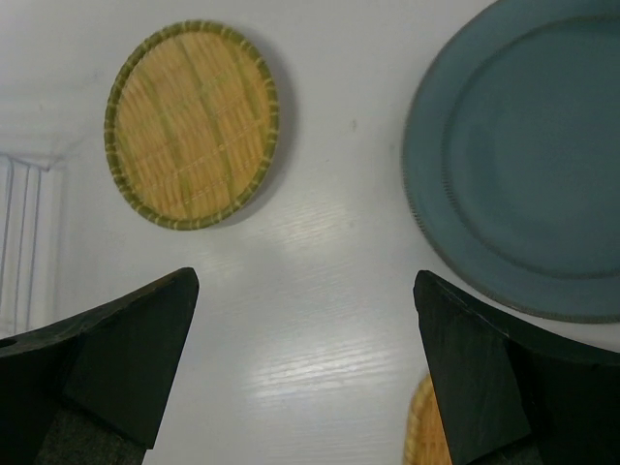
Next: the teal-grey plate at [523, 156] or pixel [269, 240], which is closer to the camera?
the teal-grey plate at [523, 156]

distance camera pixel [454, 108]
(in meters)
Looks like 0.264 m.

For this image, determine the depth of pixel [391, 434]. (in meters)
0.296 m from the camera.

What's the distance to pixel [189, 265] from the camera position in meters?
0.350 m.

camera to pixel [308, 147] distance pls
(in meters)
Pixel [308, 147] sits about 0.311 m away.

